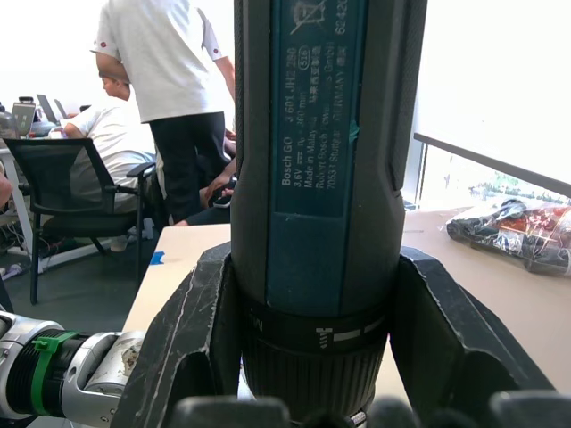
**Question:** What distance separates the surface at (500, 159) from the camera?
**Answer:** 943 mm

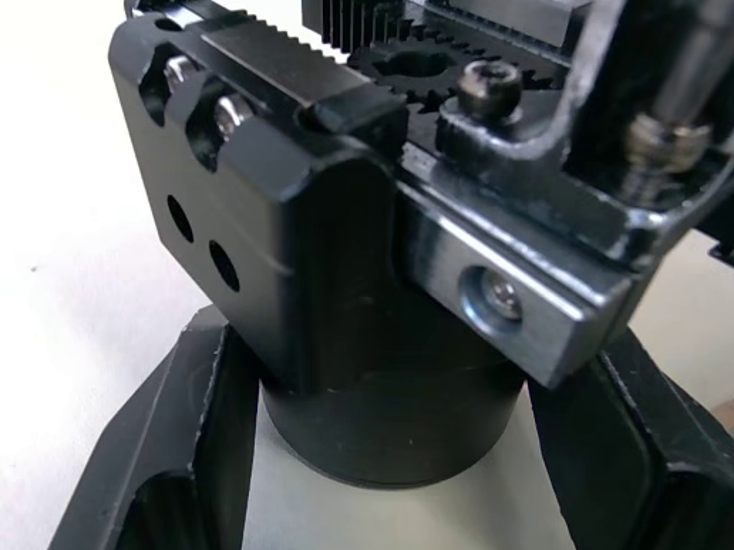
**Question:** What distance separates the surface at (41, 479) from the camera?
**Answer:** 90 mm

